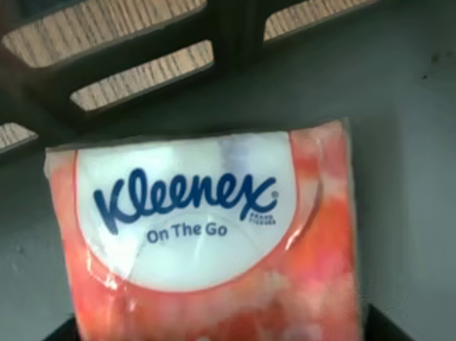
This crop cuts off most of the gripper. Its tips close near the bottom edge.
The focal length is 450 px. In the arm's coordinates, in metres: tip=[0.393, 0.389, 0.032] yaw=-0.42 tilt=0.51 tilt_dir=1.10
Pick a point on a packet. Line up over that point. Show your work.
Packet: pixel (207, 221)
Where the gripper would land: (226, 327)
Gap right in the picture ≈ -0.004 m
Gap up in the picture ≈ 0.024 m
Picture right, in the arm's axes = (cos(yaw), sin(yaw)) = (cos(-0.42), sin(-0.42)) = (0.913, -0.408)
Picture up, in the arm's axes = (-sin(yaw), cos(yaw)) = (0.408, 0.913)
Move = gap right × picture right + gap up × picture up = -0.004 × (0.913, -0.408) + 0.024 × (0.408, 0.913) = (0.006, 0.024) m
New position = tip + move = (0.393, 0.389) + (0.006, 0.024) = (0.399, 0.413) m
Distance to move = √(0.006² + 0.024²) = 0.025 m
Lined up before moving (within 0.02 m)? 0.025 ≥ 0.02, so no
